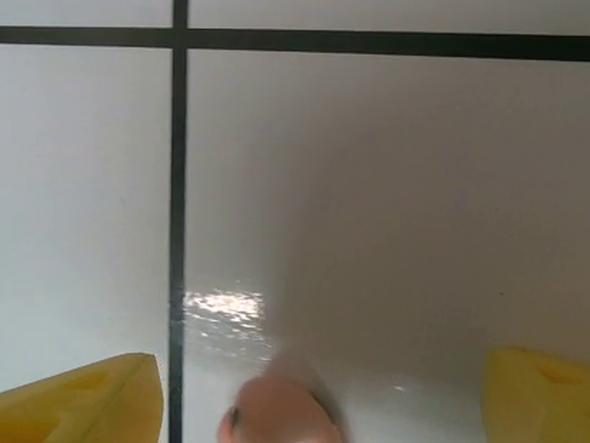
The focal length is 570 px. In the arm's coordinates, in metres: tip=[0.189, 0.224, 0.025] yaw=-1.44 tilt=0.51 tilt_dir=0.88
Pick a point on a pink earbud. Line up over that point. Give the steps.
Pink earbud: at (275, 415)
Going straight down, the gripper lands at: (350, 342)
Error right in the picture ≈ -0.014 m
Error up in the picture ≈ -0.015 m
Picture right, in the arm's axes = (cos(yaw), sin(yaw)) = (cos(-1.44), sin(-1.44)) = (0.130, -0.991)
Picture up, in the arm's axes = (-sin(yaw), cos(yaw)) = (0.991, 0.130)
Move = error right × picture right + error up × picture up = -0.014 × (0.130, -0.991) + (-0.015) × (0.991, 0.130) = (-0.017, 0.012) m
Target = tip + move = (0.189, 0.224) + (-0.017, 0.012) = (0.172, 0.236) m
Distance to move = √((-0.017)² + 0.012²) = 0.021 m
Lined up before moving (within 0.02 m)? 0.021 ≥ 0.02, so no
